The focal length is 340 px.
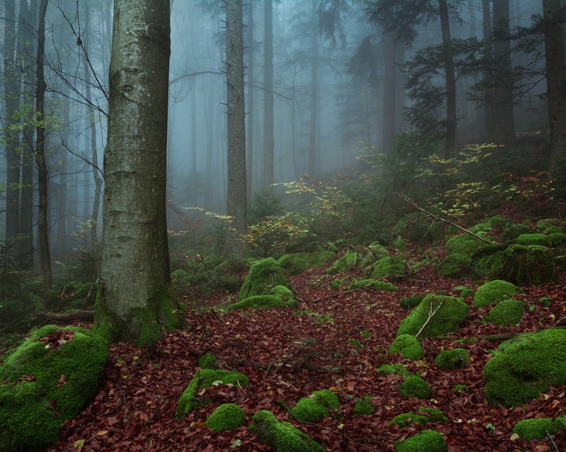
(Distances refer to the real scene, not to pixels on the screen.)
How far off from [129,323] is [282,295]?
3551 mm

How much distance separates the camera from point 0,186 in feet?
31.0

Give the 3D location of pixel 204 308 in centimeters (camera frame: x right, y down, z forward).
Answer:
(-133, 141, 571)

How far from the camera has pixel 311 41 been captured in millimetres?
33312

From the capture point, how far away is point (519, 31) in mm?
10953

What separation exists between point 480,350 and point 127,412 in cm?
406

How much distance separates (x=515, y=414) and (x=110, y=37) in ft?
110

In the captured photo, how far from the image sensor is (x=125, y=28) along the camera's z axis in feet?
14.3

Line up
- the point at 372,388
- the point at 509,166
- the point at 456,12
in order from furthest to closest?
1. the point at 456,12
2. the point at 509,166
3. the point at 372,388

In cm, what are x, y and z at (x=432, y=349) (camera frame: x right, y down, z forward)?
(203, 168, 457)

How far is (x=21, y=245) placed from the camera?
12.1 m

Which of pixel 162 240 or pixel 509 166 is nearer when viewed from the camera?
pixel 162 240

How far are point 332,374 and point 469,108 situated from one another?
35.2m

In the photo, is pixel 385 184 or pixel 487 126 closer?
pixel 385 184

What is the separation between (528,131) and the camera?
17094 mm

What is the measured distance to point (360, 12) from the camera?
33.7 metres

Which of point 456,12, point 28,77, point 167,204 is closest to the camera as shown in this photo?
point 28,77

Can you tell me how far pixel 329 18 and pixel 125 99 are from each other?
23.7m

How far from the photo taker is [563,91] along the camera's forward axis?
10.3m

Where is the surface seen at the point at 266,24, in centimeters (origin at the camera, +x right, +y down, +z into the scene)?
(-120, -1461, 2433)

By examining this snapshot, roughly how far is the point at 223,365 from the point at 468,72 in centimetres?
1509

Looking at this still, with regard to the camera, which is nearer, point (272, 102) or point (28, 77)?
point (28, 77)

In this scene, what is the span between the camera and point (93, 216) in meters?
17.1
